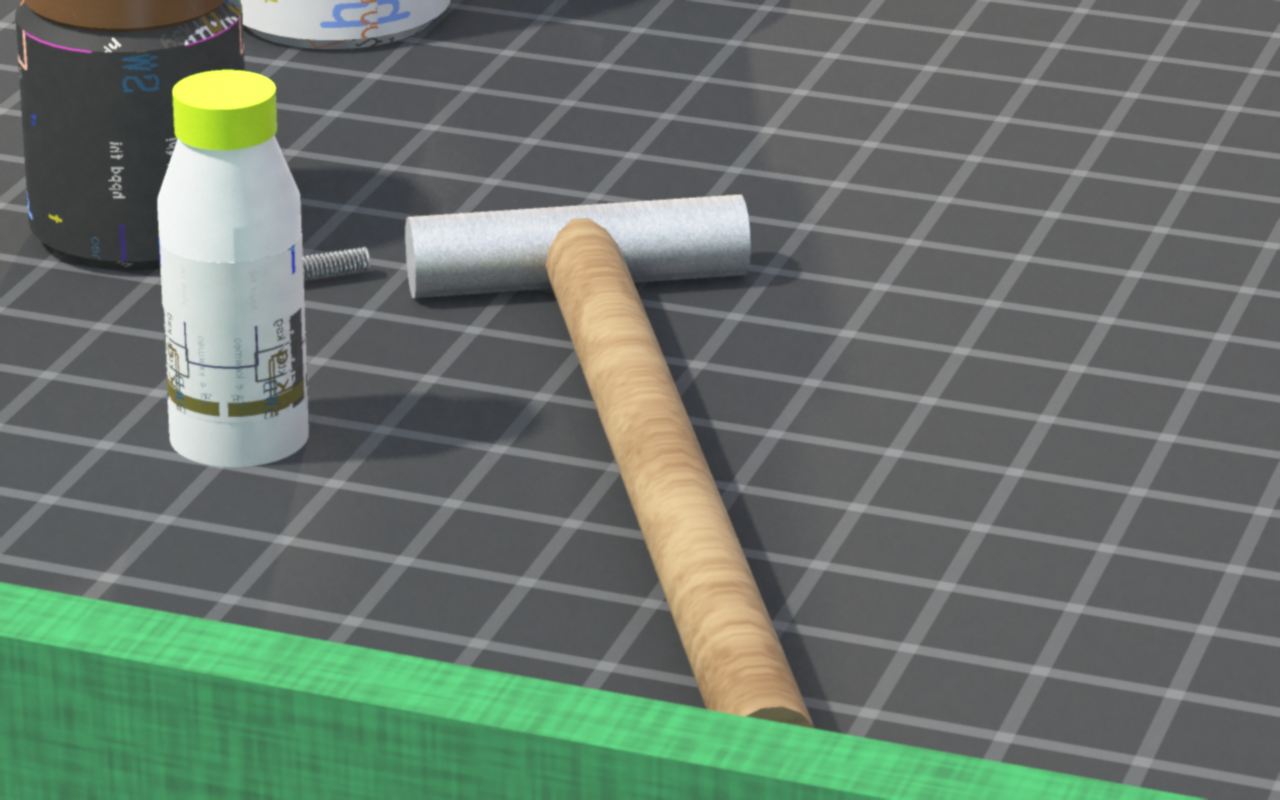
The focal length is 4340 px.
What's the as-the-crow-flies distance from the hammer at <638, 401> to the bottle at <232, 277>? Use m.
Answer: 0.13 metres
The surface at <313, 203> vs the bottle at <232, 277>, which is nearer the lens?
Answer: the bottle at <232, 277>
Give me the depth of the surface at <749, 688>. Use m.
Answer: 1.14 metres
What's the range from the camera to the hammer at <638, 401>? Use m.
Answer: 1.29 metres
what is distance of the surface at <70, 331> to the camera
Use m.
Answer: 1.39 metres
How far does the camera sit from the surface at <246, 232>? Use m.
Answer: 1.27 metres
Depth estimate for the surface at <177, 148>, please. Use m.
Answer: 1.28 metres
